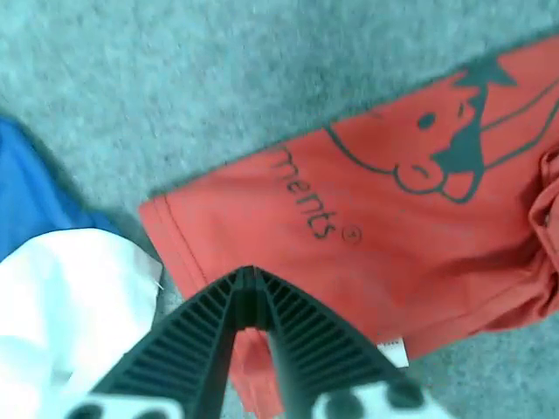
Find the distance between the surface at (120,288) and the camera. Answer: 20.9 centimetres
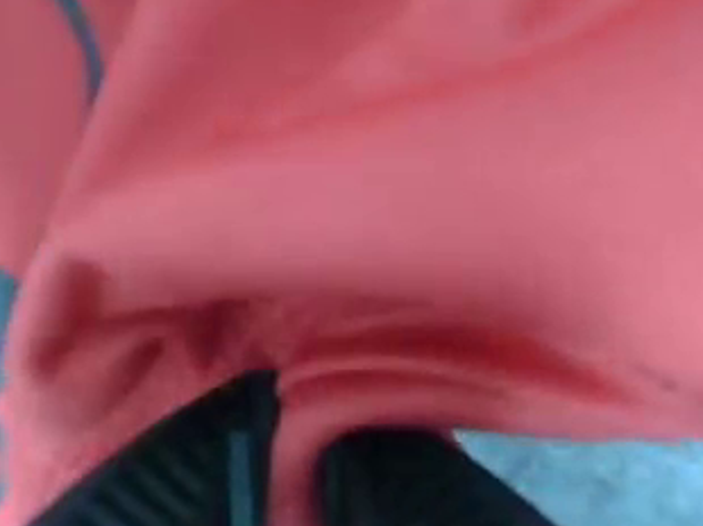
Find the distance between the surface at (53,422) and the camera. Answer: 14.0 centimetres
